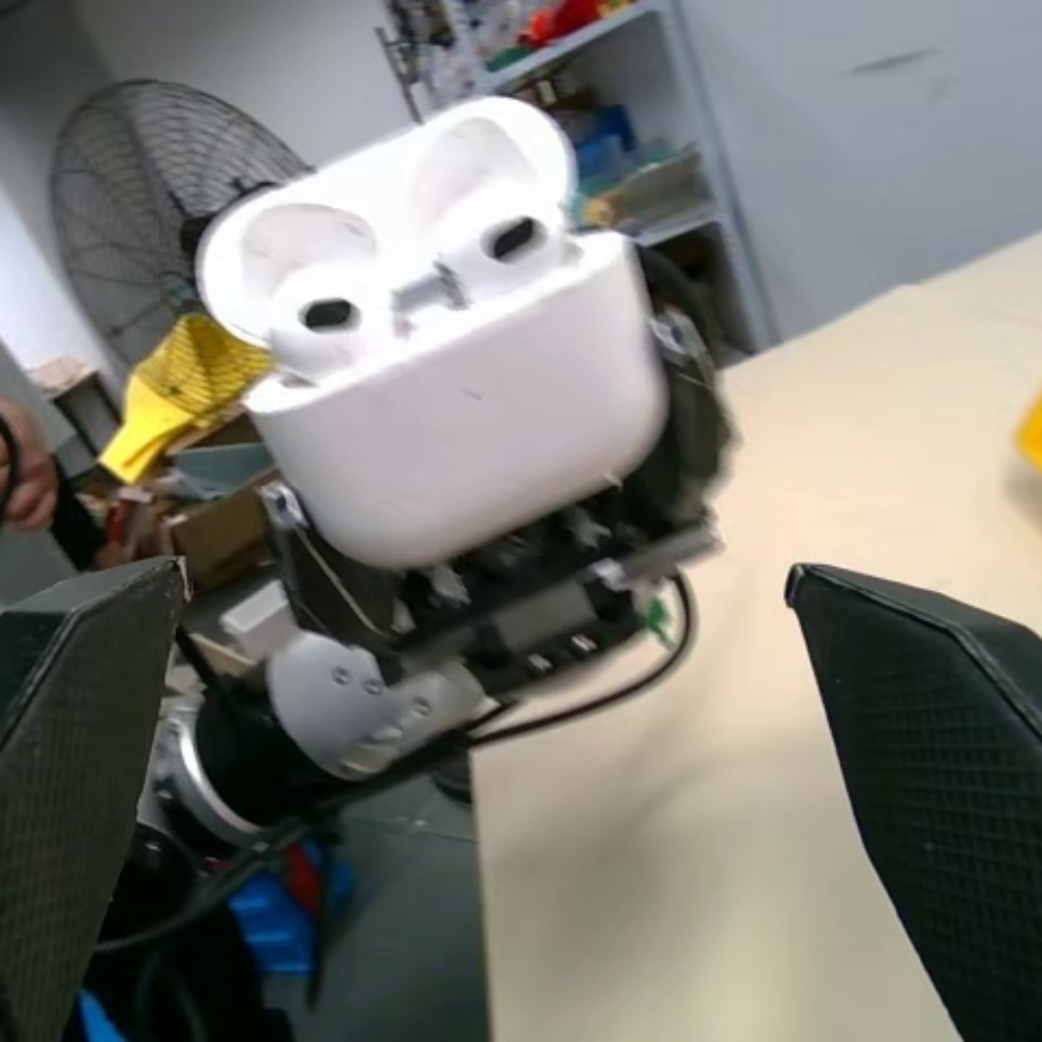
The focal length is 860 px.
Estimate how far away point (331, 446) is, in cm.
10.9
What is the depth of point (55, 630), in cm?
7.2
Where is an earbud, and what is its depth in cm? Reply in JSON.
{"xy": [333, 315], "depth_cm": 10.7}
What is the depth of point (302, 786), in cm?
30.1
